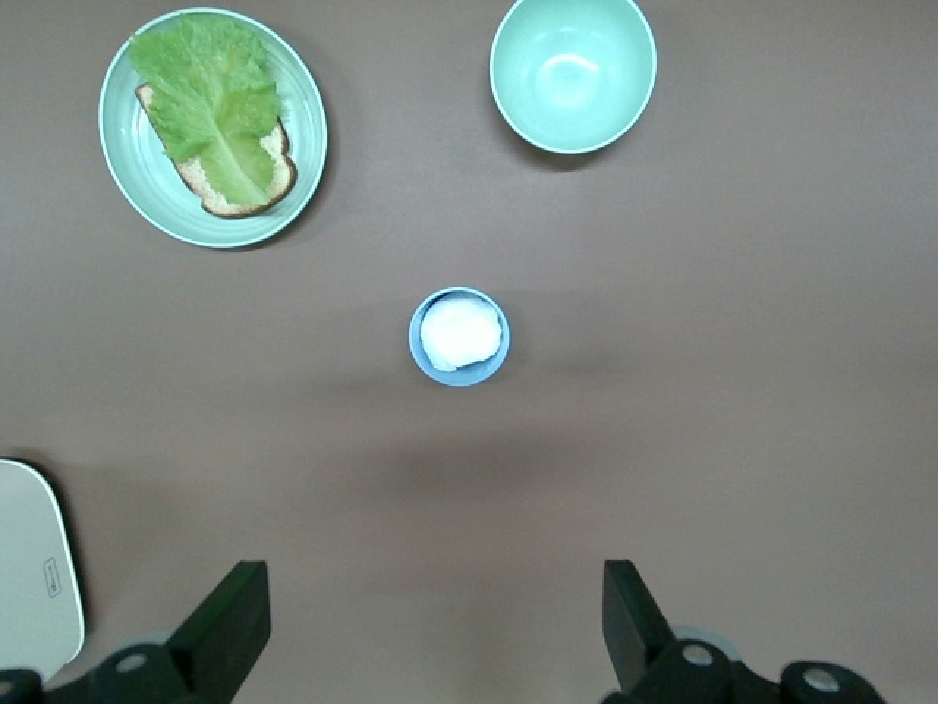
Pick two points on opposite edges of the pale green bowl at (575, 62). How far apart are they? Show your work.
Actual span ≈ 13.5 cm
Edges: (490, 77), (654, 77)
Span in pixels = 654 - 490 = 164 px
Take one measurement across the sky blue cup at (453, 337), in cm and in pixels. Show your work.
Actual span ≈ 8.5 cm
Edges: (409, 337), (509, 337)
Span in pixels = 509 - 409 = 100 px
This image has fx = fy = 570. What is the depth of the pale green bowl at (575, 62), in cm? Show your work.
Depth = focal length · actual span / span in pixels = 570 · 13.5 / 164 = 46.9 cm
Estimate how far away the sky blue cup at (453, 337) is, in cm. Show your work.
Depth = focal length · actual span / span in pixels = 570 · 8.5 / 100 = 48.5 cm
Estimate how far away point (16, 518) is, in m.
0.552
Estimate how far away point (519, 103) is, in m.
0.494
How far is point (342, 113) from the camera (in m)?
0.513
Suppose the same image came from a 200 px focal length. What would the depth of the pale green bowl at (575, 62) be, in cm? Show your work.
Depth = focal length · actual span / span in pixels = 200 · 13.5 / 164 = 16.5 cm
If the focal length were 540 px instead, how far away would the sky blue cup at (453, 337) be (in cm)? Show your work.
Depth = focal length · actual span / span in pixels = 540 · 8.5 / 100 = 45.9 cm
